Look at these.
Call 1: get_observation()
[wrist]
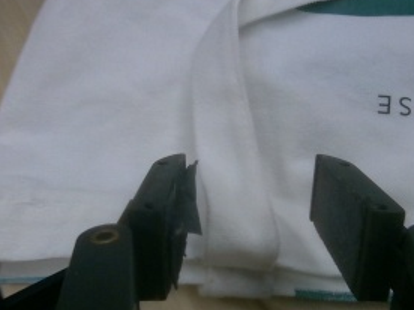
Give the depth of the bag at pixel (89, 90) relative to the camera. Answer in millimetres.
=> Around 183 mm
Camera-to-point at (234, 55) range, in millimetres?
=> Around 169 mm
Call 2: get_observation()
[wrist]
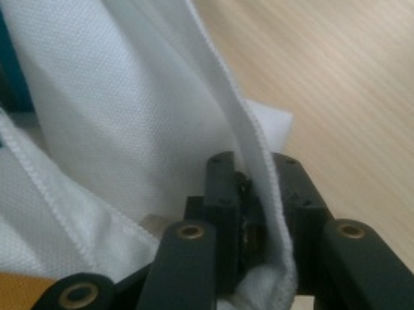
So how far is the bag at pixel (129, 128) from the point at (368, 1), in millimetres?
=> Around 251 mm
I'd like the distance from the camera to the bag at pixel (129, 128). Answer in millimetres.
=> Around 127 mm
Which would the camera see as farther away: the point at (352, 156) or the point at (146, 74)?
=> The point at (352, 156)
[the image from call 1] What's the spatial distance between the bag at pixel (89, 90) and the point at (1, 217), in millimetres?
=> Around 88 mm
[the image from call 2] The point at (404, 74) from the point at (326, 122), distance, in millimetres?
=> Around 92 mm
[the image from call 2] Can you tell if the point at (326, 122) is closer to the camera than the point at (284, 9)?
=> Yes
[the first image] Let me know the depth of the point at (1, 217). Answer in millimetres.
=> Around 117 mm
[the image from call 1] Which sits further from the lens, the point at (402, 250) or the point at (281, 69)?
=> The point at (281, 69)
